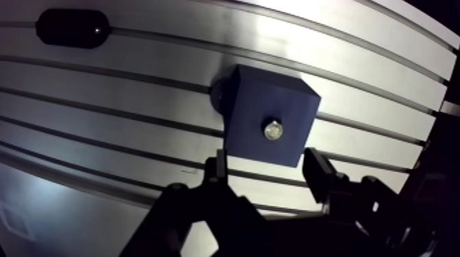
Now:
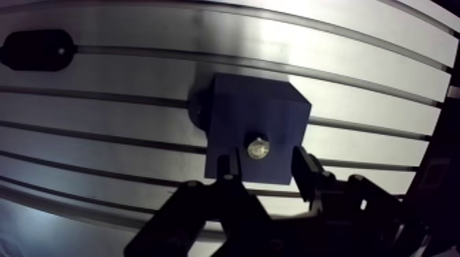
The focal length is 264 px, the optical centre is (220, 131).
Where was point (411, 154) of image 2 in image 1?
[406, 156]
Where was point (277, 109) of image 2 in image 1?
[292, 99]
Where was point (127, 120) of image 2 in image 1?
[152, 100]
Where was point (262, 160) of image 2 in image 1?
[276, 142]
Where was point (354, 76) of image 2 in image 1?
[359, 79]
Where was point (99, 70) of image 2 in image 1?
[131, 51]
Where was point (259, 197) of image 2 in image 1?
[264, 182]
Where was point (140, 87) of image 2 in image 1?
[168, 71]
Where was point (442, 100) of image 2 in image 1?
[437, 110]
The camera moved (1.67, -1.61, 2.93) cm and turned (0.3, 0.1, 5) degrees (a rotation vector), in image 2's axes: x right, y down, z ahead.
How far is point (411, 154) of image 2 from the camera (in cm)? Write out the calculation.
In image 1: (406, 156)
Lens distortion: too large to triangulate
Depth ≈ 29.0 cm
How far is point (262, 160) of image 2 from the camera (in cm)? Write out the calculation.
In image 1: (276, 142)
Lens distortion: small
Corrected for the turn = (276, 142) rotated by (-0.3, -0.1, -5) degrees = (276, 138)
Disparity in y = 138 - 160 = -22 px
Pixels from centre = 138 - 131 = 7 px
Depth = (focal length · move down - pixels from centre · move ahead) / disparity = (264 · (-1.61) - 7 · 2.93) / (-22) = (-425.04 - 20.51) / (-22) = -445.55 / (-22) = 20.3 cm
